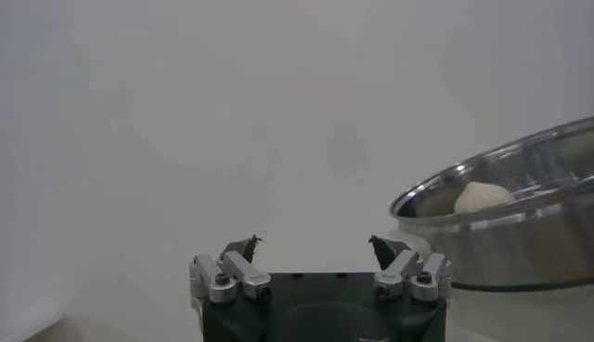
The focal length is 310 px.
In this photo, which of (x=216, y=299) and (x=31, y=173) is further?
(x=31, y=173)

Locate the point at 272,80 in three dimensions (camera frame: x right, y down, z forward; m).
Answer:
(-0.046, -0.177, 0.569)

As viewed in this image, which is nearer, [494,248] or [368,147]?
[494,248]

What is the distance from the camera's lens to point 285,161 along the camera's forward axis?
1.918 feet

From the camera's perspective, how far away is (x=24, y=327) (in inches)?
23.01

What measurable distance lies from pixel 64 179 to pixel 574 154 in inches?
32.63

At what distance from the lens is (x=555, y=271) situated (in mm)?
225

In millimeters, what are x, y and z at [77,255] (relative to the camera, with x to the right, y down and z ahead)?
(-420, 151, 580)

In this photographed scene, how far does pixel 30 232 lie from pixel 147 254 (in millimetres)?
220

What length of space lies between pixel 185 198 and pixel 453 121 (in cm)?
53.7

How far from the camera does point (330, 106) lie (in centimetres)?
57.9

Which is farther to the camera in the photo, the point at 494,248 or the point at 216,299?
the point at 494,248

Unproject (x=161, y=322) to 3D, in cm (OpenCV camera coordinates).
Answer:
(-26.6, 28.7, 59.9)

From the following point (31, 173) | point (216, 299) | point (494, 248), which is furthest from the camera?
point (31, 173)

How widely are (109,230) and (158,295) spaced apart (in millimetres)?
156

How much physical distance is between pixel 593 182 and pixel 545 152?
0.276 meters

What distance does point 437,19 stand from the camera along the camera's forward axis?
570 mm

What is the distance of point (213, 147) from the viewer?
574 millimetres

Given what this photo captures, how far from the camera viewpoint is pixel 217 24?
553 mm

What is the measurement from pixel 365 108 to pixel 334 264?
0.311 metres

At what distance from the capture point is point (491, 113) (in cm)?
59.3

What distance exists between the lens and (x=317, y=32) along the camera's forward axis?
22.31 inches

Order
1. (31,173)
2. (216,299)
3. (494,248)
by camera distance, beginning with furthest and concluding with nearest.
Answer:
(31,173)
(494,248)
(216,299)
